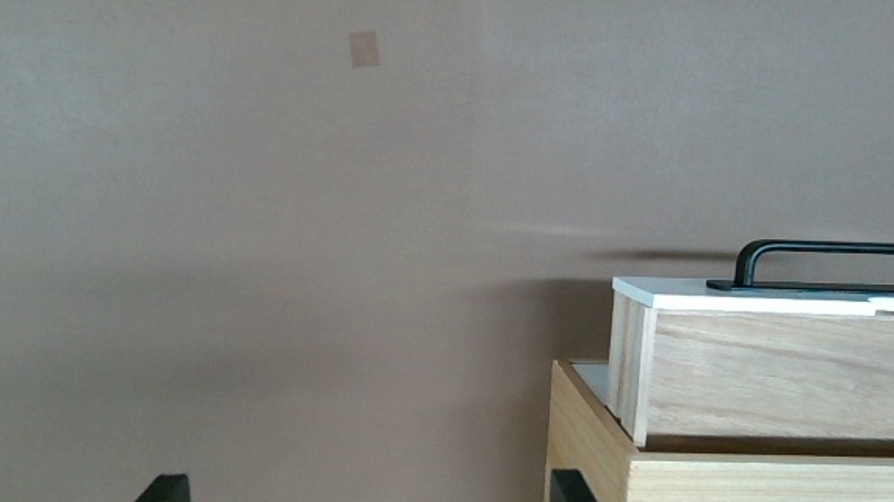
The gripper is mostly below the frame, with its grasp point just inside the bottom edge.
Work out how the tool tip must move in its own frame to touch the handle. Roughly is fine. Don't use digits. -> Right: nine inches, then up: two inches, then forward: ten inches.
